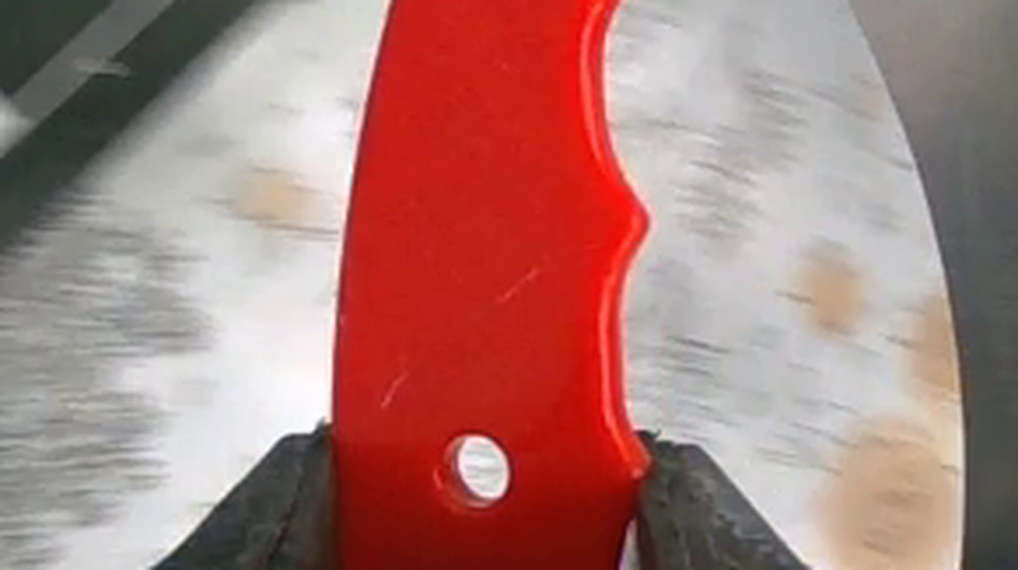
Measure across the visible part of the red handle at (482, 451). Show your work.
Real span ≈ 2.7 cm
Edges: (336, 448), (640, 455)
Span in the image = sqrt((640 - 336)^2 + (455 - 448)^2) = 304 px
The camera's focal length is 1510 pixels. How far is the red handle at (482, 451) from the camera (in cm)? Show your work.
Distance from the camera = focal length * real span / span in the image = 1510 * 2.7 / 304 = 13.4 cm
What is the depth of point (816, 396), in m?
0.345
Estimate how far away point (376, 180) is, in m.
0.131
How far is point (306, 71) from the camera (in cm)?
29.9
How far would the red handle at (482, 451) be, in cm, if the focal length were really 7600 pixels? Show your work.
Distance from the camera = focal length * real span / span in the image = 7600 * 2.7 / 304 = 67.5 cm
